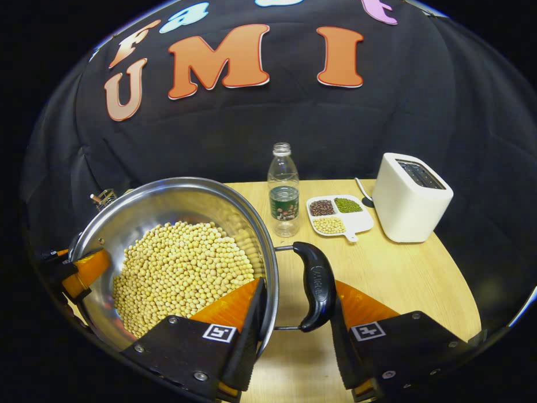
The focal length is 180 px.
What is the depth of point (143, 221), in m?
0.204
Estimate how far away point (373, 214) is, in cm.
47.0
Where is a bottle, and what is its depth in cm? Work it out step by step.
Position in the image: (283, 179)
Edge pixels: (269, 190), (298, 189)
Apparent span = √((298 − 269)² + (190 − 189)²) = 29 px
Physical span ≈ 5.5 cm
Depth = focal length × physical span / apparent span = 180 × 5.5 / 29 = 34.1 cm
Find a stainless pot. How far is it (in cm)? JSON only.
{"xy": [190, 199], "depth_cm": 21.2}
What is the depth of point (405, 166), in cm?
40.6
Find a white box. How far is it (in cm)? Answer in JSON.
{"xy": [411, 204], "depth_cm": 30.6}
